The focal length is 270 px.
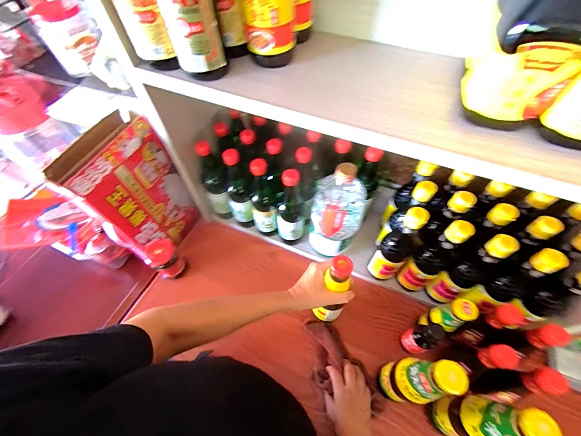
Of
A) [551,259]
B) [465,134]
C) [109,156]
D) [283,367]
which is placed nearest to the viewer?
[465,134]

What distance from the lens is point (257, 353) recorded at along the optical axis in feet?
2.01

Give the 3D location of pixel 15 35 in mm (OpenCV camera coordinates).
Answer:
(-1095, -724, 1062)

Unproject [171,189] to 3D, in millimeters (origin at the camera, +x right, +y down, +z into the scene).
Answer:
(-319, -77, 719)

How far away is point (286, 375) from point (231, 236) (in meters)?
0.37

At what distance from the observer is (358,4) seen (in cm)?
42.7

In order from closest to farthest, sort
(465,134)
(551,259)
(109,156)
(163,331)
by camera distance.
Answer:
(465,134)
(163,331)
(551,259)
(109,156)

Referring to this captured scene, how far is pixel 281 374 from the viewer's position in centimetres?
59.6

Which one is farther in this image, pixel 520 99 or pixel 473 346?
pixel 473 346

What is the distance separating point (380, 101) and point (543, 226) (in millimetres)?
380

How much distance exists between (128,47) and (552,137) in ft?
1.94

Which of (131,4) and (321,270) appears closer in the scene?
(131,4)

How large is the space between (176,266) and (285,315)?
0.989 ft

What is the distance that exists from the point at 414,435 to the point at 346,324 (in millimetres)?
235

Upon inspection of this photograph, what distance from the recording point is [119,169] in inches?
21.16

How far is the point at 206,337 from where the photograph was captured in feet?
1.44

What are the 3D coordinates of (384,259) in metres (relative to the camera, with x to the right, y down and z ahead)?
(0.209, 0.092, 0.594)

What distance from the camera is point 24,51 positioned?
3.362 feet

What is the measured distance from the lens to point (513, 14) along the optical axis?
0.26 m

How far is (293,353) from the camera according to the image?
2.004ft

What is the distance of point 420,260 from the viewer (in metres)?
0.57

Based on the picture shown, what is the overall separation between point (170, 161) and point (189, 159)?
0.06m

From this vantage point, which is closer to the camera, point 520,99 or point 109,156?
point 520,99
